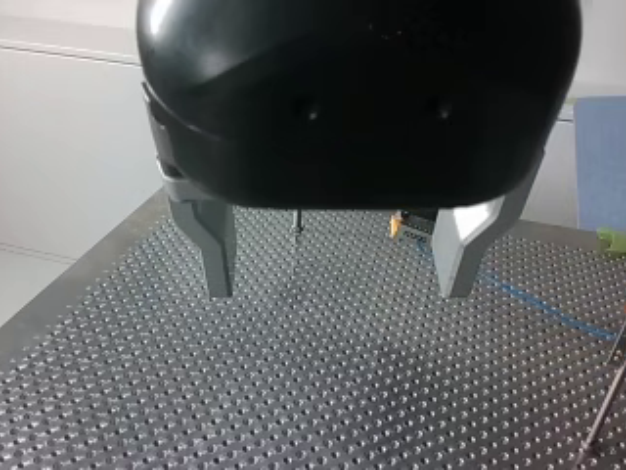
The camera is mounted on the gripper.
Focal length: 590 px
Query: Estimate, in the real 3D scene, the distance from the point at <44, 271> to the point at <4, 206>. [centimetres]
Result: It comes to 24.1 cm.
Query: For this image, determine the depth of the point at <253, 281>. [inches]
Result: Somewhere near 30.5 in.
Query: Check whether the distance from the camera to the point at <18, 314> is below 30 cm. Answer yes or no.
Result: No.
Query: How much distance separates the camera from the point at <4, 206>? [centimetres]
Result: Around 190.3 cm.
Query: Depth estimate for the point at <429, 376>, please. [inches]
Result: About 25.3 in from the camera.
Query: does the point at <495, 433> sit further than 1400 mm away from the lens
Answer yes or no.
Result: No.
